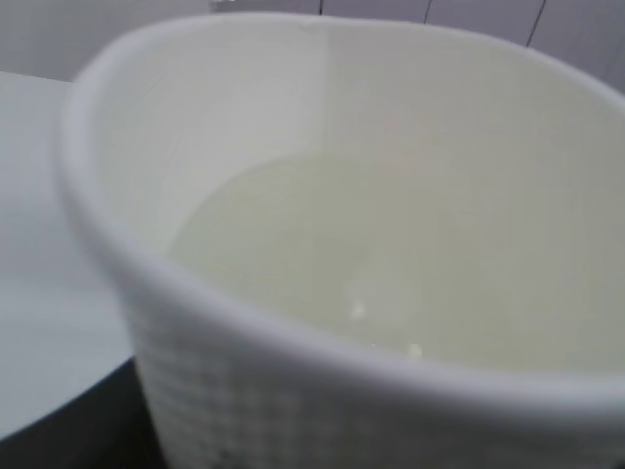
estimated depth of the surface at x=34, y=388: 22.6 centimetres
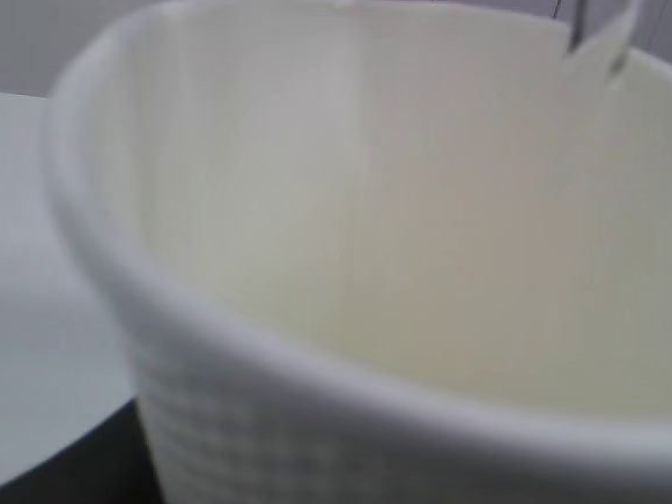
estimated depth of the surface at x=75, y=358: 27.4 centimetres
